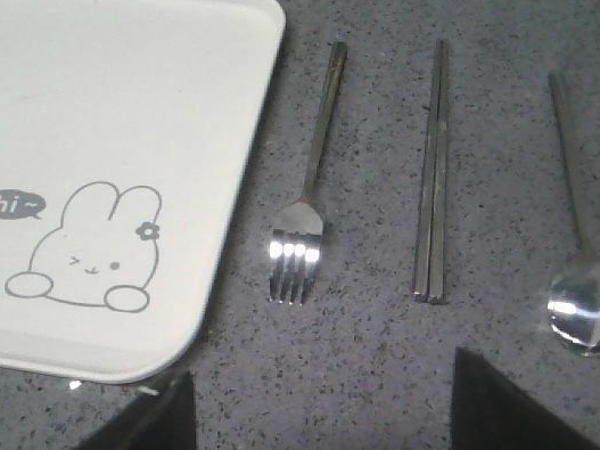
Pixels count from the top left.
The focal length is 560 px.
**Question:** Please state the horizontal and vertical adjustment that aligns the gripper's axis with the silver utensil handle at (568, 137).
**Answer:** 137 mm right, 21 mm up

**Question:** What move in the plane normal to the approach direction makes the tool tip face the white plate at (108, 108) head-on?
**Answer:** 124 mm left, 35 mm up

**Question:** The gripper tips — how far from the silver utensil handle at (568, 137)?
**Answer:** 262 mm

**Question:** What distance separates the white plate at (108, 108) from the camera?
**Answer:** 325 mm

